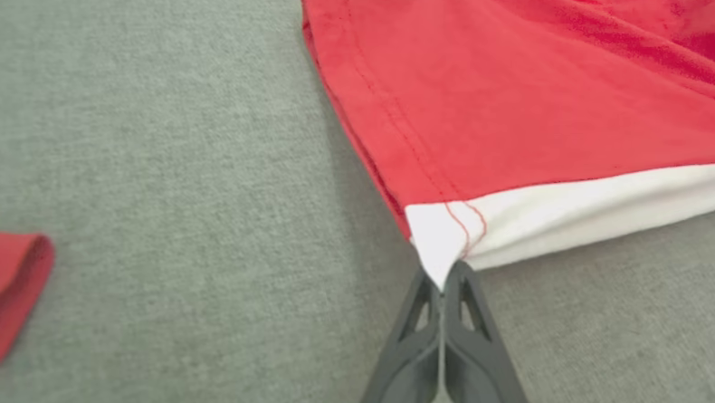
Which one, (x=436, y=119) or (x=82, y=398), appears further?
(x=436, y=119)

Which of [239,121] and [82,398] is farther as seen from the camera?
[239,121]

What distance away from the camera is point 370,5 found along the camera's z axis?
19.9 centimetres

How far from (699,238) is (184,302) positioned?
0.180 m

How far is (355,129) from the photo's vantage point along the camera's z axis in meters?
0.155

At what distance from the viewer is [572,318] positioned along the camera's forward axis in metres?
0.129

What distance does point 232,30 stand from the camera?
0.185 meters

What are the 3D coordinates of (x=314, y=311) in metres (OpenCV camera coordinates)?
(-0.012, 0.030, 0.122)

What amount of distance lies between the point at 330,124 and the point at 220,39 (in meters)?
0.058

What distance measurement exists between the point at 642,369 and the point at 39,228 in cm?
17.6

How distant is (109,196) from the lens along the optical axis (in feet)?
0.442

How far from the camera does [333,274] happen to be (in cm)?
12.8

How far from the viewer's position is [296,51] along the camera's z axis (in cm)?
18.1

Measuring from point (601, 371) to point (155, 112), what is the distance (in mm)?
161

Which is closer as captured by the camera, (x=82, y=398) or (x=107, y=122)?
(x=82, y=398)

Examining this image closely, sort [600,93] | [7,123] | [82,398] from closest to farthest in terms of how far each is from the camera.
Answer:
[82,398] → [7,123] → [600,93]

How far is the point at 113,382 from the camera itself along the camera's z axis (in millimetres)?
108

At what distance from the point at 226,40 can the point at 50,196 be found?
0.083 m

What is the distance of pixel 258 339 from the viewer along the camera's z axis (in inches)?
4.58

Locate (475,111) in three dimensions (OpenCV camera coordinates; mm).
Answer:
(44, -34, 166)

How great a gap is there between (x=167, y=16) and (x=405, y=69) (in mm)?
92

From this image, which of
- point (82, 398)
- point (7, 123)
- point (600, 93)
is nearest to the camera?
point (82, 398)

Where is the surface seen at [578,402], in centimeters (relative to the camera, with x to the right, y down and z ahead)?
(6.3, 5.8, 11.6)
